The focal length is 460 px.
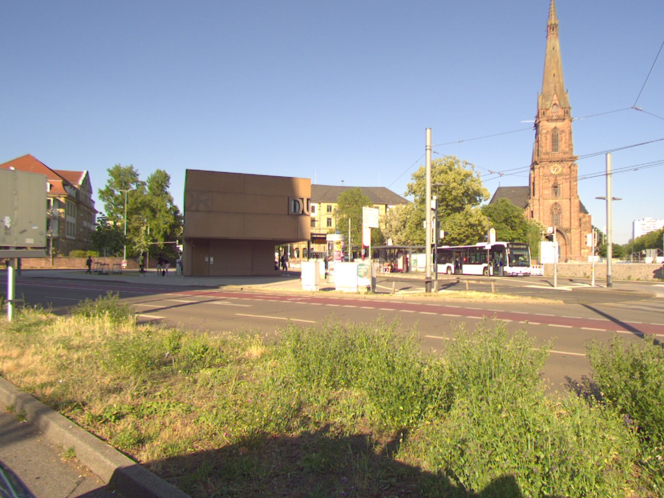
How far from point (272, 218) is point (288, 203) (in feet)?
5.23

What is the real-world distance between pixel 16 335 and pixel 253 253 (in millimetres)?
30132

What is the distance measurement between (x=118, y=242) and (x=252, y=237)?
78.8 ft

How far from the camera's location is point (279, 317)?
12543 millimetres

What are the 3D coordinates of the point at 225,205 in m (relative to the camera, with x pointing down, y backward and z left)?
(-3.06, -34.16, 7.70)

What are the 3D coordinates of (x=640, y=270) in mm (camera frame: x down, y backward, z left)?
(1709, -35133, -24671)

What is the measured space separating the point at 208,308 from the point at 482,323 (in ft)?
27.5

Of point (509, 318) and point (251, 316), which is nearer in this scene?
point (509, 318)

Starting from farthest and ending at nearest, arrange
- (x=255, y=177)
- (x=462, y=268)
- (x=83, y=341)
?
(x=462, y=268) > (x=255, y=177) > (x=83, y=341)

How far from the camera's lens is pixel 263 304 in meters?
15.8

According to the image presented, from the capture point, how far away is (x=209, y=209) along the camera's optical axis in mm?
33837

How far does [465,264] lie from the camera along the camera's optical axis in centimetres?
4140

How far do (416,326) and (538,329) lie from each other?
2.65 metres

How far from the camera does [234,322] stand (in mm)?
11755

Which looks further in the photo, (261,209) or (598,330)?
(261,209)

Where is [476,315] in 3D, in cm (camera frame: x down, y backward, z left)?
(177, -1242, -397)

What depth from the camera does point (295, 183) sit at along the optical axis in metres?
35.9

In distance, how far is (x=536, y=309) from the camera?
14083 mm

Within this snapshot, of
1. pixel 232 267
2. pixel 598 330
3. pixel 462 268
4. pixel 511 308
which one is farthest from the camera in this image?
pixel 462 268

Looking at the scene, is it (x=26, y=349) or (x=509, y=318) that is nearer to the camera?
(x=26, y=349)

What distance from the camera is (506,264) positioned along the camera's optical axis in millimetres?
35905

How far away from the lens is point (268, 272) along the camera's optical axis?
3898 centimetres

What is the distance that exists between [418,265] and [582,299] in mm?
46390
